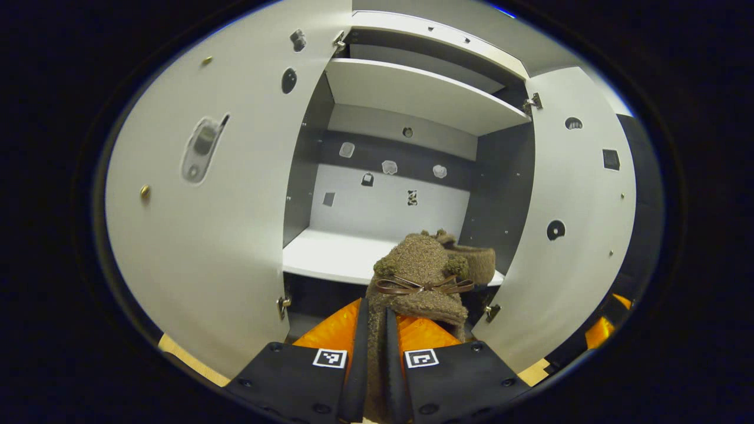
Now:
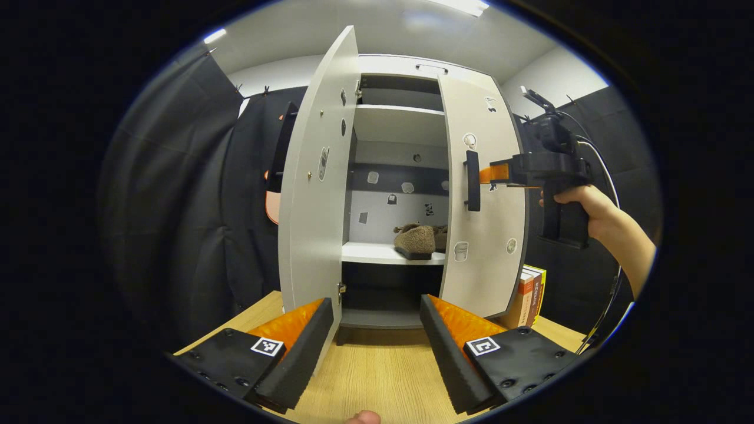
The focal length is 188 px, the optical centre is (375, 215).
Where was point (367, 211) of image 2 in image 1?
[334, 191]
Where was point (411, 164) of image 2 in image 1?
[399, 138]
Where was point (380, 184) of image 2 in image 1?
[355, 159]
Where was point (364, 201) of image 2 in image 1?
[332, 179]
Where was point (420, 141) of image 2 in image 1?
[415, 111]
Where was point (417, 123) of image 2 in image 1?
[415, 89]
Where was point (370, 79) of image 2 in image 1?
[364, 33]
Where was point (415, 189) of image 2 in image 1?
[398, 171]
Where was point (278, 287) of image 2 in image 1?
hidden
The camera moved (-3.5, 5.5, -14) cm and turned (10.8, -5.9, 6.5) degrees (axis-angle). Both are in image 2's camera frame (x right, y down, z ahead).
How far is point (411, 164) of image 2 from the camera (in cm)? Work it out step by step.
Match in image 1: (399, 138)
Lens distortion: too large to triangulate
Estimated depth ≈ 69.2 cm
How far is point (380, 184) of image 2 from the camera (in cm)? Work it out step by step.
Match in image 1: (355, 159)
Lens distortion: too large to triangulate
Estimated depth ≈ 69.6 cm
